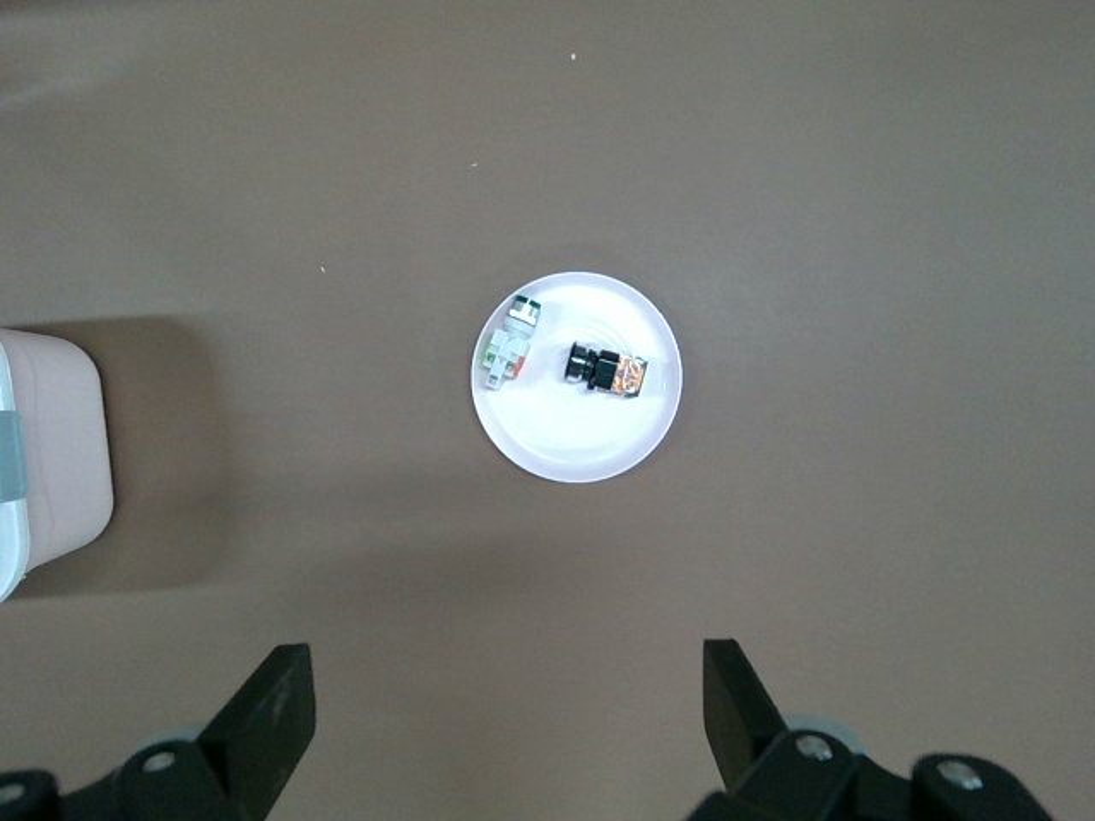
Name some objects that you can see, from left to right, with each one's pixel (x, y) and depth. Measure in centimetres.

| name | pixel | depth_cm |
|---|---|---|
| white plastic container | [55, 478] | 53.0 |
| white round plate | [555, 430] | 60.1 |
| black cylindrical component | [582, 360] | 56.8 |

